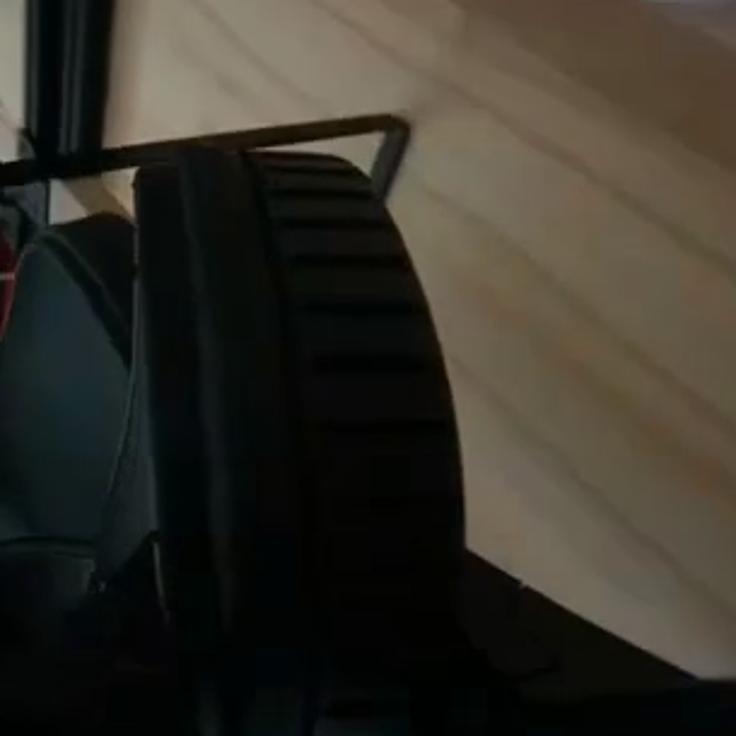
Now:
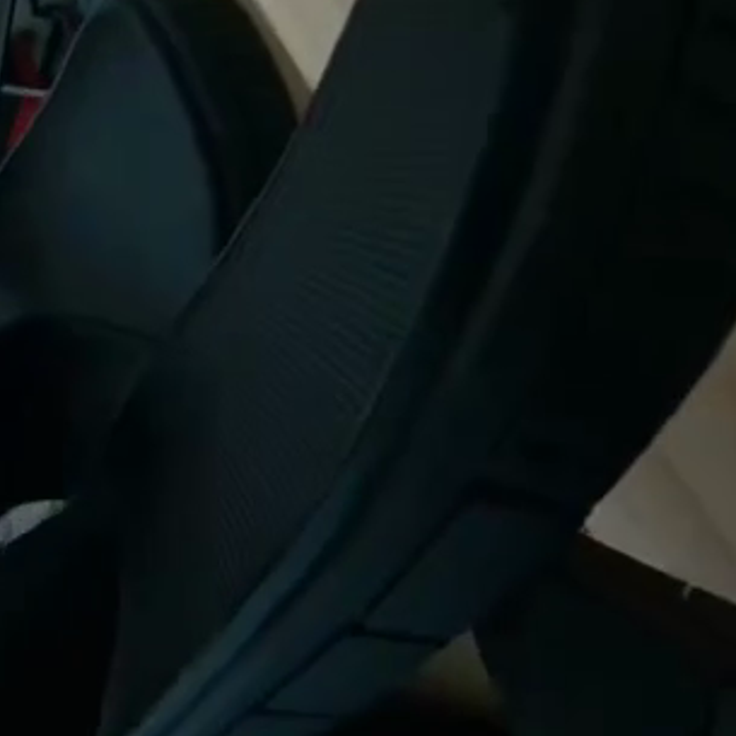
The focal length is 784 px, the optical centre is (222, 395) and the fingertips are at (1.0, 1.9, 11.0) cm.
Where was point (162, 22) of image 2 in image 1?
[78, 258]
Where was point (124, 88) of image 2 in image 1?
[61, 316]
